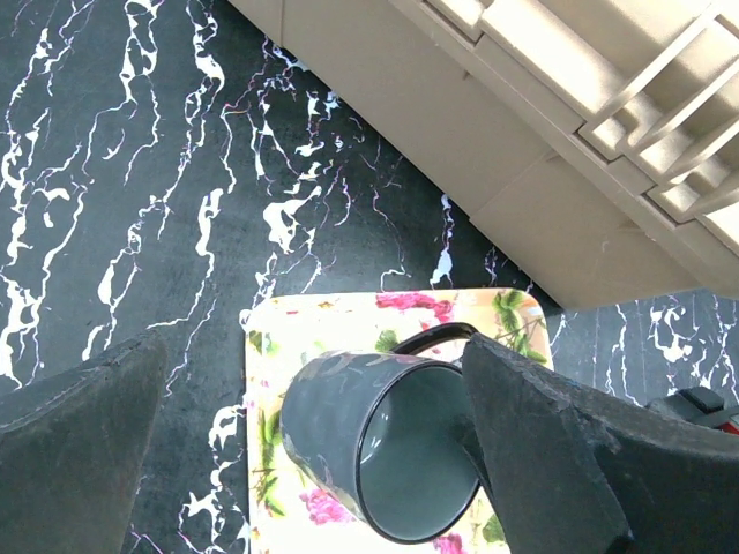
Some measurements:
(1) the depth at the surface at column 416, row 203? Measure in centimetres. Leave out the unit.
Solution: 39.0
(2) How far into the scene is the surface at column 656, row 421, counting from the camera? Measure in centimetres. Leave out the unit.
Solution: 9.1
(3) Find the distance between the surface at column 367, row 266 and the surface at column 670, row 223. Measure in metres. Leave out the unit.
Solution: 0.195
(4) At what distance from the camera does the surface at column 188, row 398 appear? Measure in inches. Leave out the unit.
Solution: 12.7
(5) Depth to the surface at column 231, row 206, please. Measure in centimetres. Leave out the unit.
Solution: 36.0
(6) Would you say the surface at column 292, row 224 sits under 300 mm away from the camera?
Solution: No
